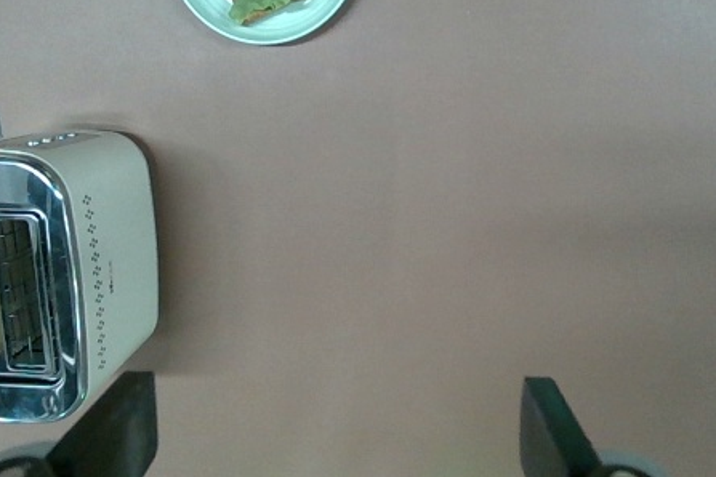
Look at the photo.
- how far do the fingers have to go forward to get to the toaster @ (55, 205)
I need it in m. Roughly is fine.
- 0.35m along the approach axis.
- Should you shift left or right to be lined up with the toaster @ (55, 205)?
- My answer: left.
